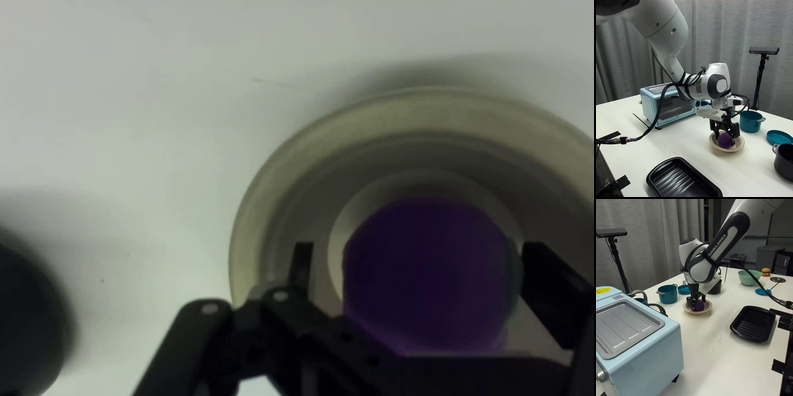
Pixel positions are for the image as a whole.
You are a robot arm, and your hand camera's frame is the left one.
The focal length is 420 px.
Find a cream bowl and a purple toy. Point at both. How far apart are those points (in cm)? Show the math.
Cream bowl: at (446, 111), depth: about 14.2 cm
Purple toy: at (429, 274), depth: about 14.7 cm
Gap across the image: about 5.6 cm
Depth gap = 14.7 - 14.2 = 0.5 cm
Distance = sqrt(gap across the image^2 + depth gap^2) = sqrt(5.6^2 + 0.5^2) = 5.6 cm
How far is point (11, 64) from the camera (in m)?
0.207
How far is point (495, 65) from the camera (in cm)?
16.3
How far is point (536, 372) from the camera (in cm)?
9.1
